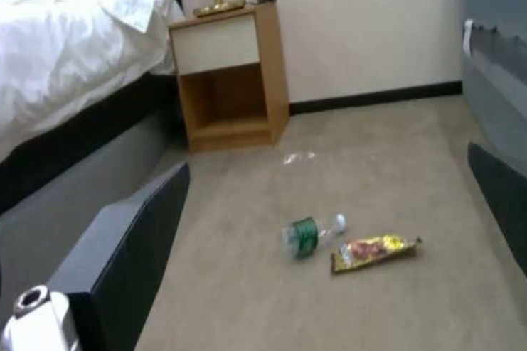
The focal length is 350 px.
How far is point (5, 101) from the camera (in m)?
0.80
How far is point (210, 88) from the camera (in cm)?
175.7
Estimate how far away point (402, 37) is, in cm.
161.2
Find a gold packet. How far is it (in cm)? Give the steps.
Pixel: (358, 254)
Edge pixels: (331, 260), (421, 242)
Size in the image = √((421 - 331)² + (260 - 242)²) = 92 px
True size ≈ 21.0 cm
Distance from the camera = focal length · true size / size in the image = 350 · 21.0 / 92 = 79.9 cm
